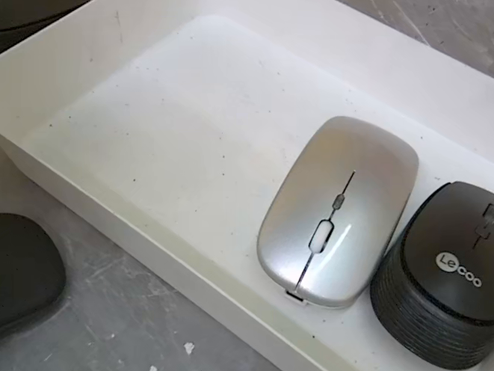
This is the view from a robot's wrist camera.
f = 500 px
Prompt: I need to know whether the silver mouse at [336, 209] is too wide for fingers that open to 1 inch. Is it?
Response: Yes.

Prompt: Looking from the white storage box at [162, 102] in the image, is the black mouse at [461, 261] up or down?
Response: Down.

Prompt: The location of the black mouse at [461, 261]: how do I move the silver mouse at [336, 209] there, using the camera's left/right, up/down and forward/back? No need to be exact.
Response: Right 2 inches, down 1 inch, back 1 inch.

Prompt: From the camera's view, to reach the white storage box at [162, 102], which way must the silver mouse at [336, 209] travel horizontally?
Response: Left.

